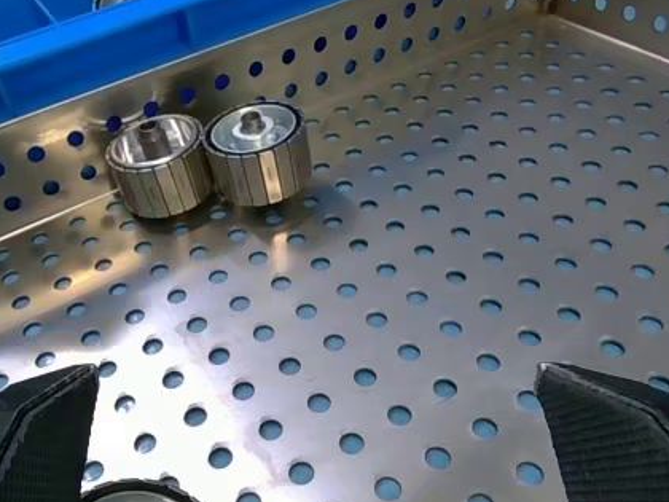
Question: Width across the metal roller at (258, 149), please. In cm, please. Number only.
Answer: 3.4

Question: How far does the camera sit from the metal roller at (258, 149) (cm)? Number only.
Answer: 21.6

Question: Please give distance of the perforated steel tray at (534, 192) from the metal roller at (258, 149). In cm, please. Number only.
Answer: 9.7

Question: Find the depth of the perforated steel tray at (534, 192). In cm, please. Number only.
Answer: 21.7

